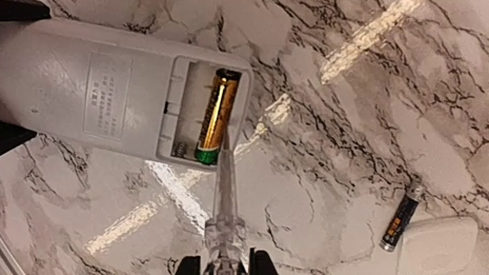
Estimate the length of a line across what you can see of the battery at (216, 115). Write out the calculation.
Actual size ≈ 4.3 cm
Opposite edges: (204, 163), (229, 69)
Apparent size = sqrt((229 - 204)^2 + (163 - 69)^2) = 97 px
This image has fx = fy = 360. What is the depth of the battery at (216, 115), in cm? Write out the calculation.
Distance from the camera = focal length * actual size / apparent size = 360 * 4.3 / 97 = 16.0 cm
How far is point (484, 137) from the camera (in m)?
0.17
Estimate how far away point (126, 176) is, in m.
0.22
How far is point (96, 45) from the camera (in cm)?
13.9
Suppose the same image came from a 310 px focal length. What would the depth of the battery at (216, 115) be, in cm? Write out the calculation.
Distance from the camera = focal length * actual size / apparent size = 310 * 4.3 / 97 = 13.7 cm
